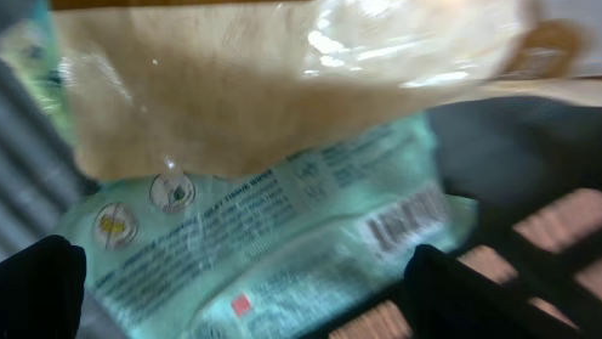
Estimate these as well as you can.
<question>For the next grasp on the brown label located at (x=552, y=45), shift left or shift right?</question>
<answer>Easy: right.</answer>
<question>How much approach distance remains between the fingertips and the brown label located at (x=552, y=45)?</question>
<answer>About 17 mm, forward only.</answer>
<question>30 mm forward along the gripper axis — would that still leave it short of the teal packet located at (x=239, y=258)? Answer yes or no.</question>
<answer>no</answer>
